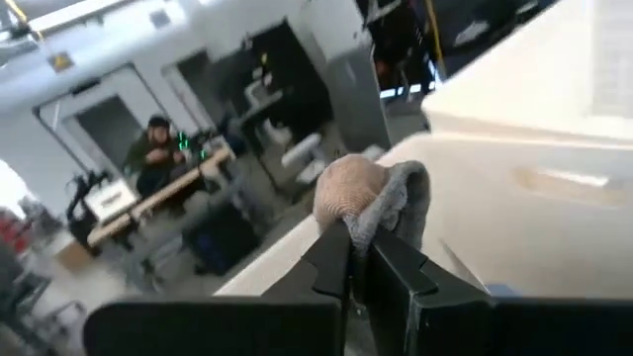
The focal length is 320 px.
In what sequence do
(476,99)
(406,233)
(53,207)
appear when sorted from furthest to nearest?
1. (53,207)
2. (476,99)
3. (406,233)

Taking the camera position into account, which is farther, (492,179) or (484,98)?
(484,98)

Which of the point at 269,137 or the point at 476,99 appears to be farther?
the point at 269,137

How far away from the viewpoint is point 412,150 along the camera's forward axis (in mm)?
377

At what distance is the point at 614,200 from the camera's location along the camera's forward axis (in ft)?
0.87

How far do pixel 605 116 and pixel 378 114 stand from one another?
0.88 m

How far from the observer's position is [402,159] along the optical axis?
370 mm

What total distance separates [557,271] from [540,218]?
62 mm

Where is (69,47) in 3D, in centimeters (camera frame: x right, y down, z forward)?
(-262.0, -140.0, 331.7)

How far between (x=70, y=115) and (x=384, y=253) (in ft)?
13.91

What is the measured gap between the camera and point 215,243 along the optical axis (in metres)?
2.89

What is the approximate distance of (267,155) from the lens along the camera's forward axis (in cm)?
368.3

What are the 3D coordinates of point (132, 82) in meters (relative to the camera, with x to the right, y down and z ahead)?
(-2.073, -1.094, 3.507)

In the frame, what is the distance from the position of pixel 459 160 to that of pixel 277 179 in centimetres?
342.2

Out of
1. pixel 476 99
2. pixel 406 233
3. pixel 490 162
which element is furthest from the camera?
pixel 476 99

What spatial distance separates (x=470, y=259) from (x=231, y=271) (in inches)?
110.47

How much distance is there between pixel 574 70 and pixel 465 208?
39.9 centimetres

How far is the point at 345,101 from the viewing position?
1665mm

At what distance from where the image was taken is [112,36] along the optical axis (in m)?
3.43

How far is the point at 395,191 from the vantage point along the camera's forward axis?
0.11m

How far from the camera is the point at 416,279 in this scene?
64 millimetres

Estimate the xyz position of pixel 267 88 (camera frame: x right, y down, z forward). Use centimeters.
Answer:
(-60.8, -108.5, 373.4)

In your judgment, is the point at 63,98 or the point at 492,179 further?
the point at 63,98
